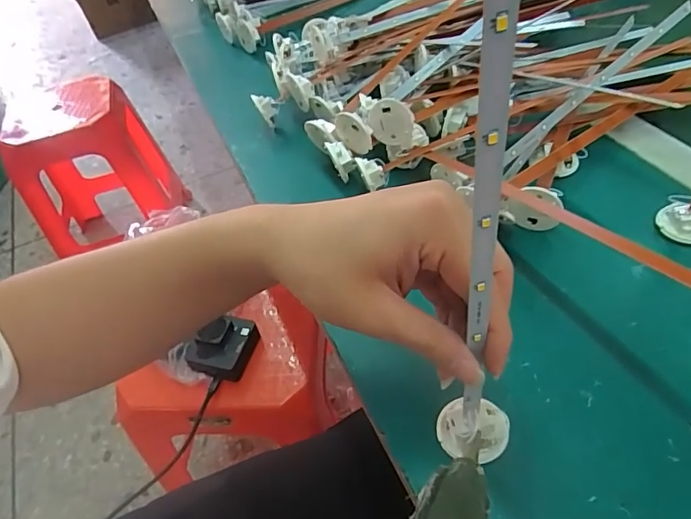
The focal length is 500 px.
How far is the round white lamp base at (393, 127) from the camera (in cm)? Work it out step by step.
Edges: (390, 98), (390, 146)
Physical size ~ 4.1 cm
Size in the image = 146 - 98 = 48 px
Distance = focal length * physical size / size in the image = 500 * 4.1 / 48 = 42.7 cm
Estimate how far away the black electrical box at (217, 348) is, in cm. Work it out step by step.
Edges: (235, 316), (206, 375)
Physical size ~ 8.7 cm
Size in the image = sqrt((235 - 206)**2 + (375 - 316)**2) = 66 px
Distance = focal length * physical size / size in the image = 500 * 8.7 / 66 = 65.9 cm
